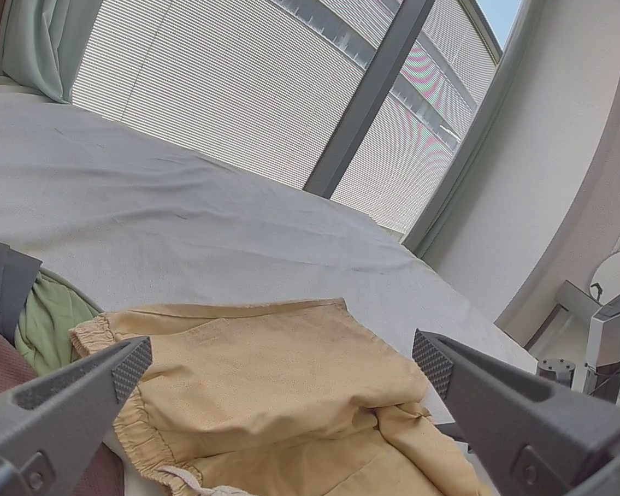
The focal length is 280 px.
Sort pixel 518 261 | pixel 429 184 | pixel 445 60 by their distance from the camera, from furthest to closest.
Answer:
1. pixel 429 184
2. pixel 518 261
3. pixel 445 60

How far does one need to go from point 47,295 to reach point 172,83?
102.7 centimetres

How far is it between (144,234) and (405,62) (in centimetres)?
152.2

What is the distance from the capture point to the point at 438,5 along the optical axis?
1.246 meters

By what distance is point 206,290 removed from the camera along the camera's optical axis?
397 millimetres

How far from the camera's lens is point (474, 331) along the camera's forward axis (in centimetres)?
87.6

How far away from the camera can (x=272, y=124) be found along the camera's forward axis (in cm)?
126.7

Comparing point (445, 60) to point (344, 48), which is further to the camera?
point (445, 60)

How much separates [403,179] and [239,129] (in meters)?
1.166

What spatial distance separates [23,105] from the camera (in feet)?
1.499

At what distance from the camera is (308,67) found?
46.64 inches

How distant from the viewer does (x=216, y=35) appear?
0.873 meters

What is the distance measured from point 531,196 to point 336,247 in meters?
1.686

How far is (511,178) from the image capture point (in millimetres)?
1781

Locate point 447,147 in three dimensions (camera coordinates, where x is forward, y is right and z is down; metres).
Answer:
(1.921, 1.038, -0.709)

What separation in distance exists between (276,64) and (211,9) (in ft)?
1.242

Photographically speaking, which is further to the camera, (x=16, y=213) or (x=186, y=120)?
(x=186, y=120)

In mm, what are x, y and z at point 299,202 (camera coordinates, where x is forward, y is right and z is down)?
(1147, -43, -185)

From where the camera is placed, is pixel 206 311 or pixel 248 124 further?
pixel 248 124

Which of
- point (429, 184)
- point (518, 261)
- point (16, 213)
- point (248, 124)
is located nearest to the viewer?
point (16, 213)

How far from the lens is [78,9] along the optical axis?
49.8 cm

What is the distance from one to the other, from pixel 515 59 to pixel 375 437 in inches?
100.54

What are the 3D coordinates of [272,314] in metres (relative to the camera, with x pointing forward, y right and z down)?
(0.436, -0.057, 0.104)
